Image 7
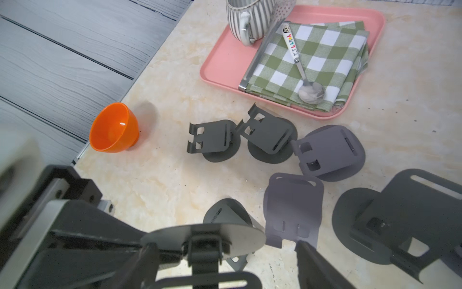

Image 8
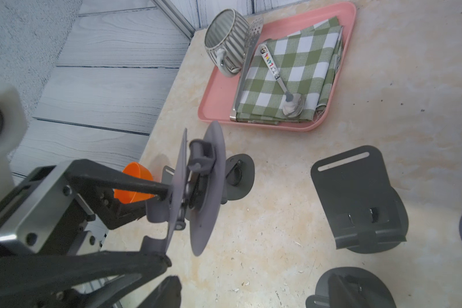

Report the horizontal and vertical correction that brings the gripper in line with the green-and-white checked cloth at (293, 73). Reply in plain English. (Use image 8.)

Getting the TCP in line with the green-and-white checked cloth at (293, 73) takes 6.4 centimetres to the right and 7.7 centimetres up.

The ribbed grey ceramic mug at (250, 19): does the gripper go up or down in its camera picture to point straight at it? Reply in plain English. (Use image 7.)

In the wrist camera image, pointing straight at the ribbed grey ceramic mug at (250, 19) requires the gripper to move up.

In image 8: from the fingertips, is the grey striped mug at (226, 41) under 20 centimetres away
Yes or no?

no

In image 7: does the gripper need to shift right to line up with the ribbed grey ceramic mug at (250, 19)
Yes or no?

yes

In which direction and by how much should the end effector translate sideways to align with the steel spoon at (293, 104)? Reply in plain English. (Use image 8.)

Seen from the wrist camera, the steel spoon at (293, 104) is offset from the fingertips by 5.8 centimetres to the right.

